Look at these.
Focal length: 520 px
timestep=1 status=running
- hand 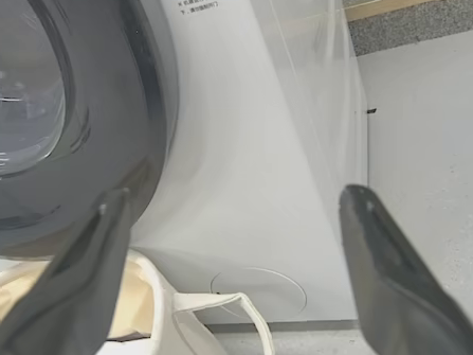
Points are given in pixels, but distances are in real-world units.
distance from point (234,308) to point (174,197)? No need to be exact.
16 cm

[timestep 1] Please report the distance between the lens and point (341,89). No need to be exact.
64 cm

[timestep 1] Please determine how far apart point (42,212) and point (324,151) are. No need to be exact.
29 cm

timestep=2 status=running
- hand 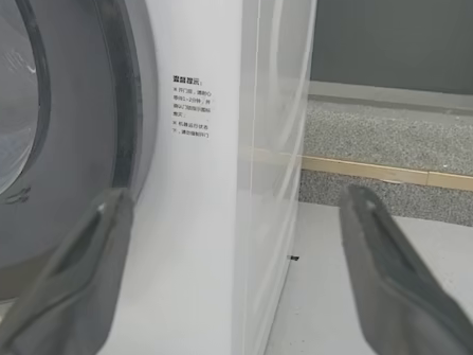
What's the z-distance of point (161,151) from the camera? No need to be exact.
42 cm

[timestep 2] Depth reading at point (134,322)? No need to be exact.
52 cm

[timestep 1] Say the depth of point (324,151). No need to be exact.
50 cm

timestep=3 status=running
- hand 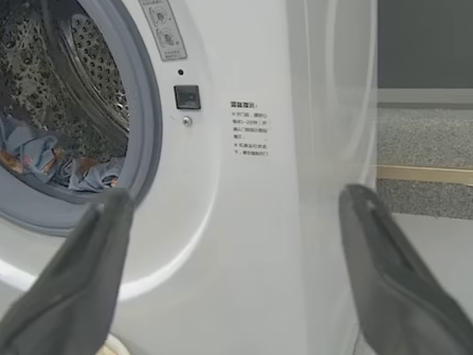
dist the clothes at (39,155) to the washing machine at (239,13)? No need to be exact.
38 cm

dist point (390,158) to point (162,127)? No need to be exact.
75 cm

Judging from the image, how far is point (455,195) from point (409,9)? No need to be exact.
46 cm

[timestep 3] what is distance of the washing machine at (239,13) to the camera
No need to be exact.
38 cm

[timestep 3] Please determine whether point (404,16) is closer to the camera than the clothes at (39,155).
No

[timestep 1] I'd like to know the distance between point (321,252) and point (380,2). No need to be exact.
66 cm

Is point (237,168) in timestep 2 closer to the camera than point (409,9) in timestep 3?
Yes

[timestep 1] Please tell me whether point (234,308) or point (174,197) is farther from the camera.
Point (234,308)

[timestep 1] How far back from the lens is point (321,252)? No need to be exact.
54 cm

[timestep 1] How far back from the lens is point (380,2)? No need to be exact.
101 cm

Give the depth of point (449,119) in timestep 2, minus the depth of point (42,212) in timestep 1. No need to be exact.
75 cm

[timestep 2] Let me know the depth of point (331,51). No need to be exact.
129 cm

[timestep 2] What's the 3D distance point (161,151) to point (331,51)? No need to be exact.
97 cm

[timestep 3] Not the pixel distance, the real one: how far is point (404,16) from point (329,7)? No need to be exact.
85 cm

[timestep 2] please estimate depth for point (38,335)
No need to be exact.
8 cm

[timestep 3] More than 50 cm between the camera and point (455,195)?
Yes

